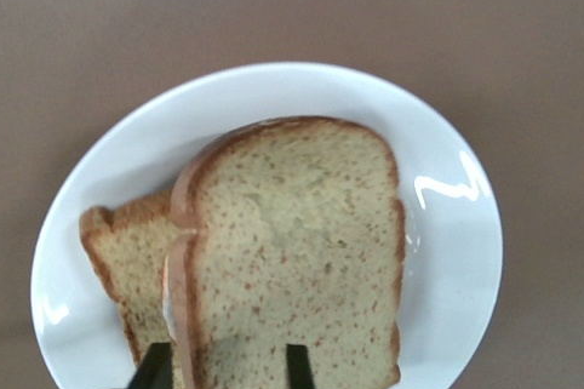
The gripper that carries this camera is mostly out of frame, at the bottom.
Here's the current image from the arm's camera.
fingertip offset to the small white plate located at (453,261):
Right 4.3 inches, then up 0.8 inches, then forward 3.1 inches
